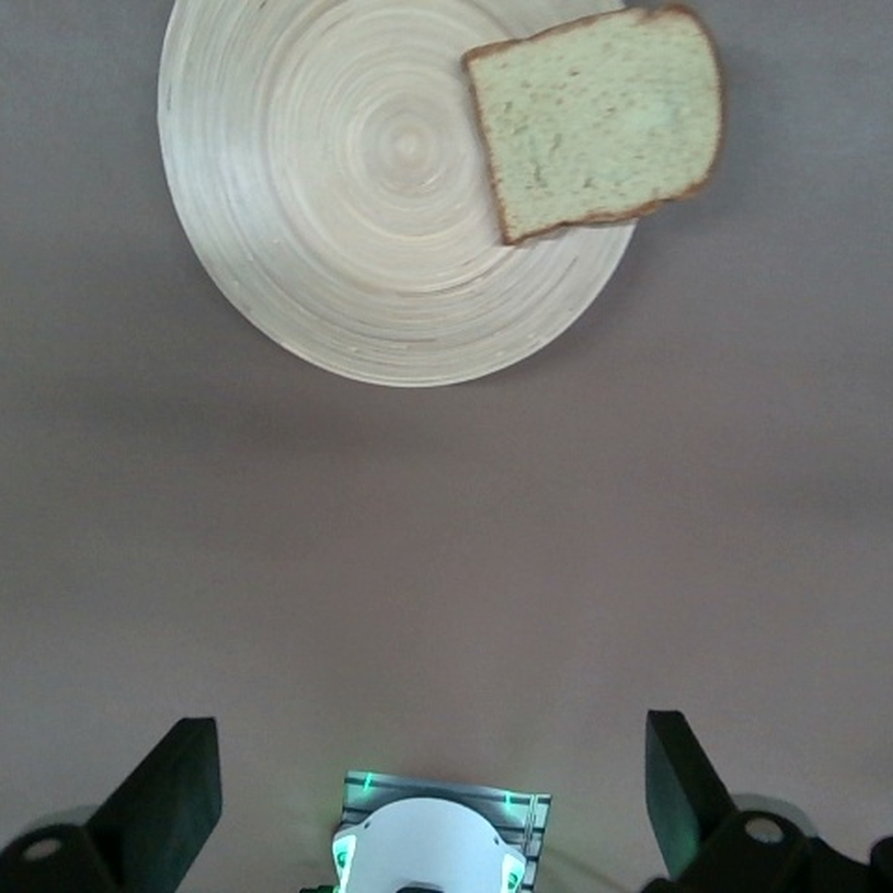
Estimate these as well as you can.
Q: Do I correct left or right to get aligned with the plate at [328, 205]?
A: Left
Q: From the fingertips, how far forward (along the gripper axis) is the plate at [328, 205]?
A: 33.6 cm
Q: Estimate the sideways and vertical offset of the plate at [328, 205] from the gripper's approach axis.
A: 9.3 cm to the left; 20.1 cm up
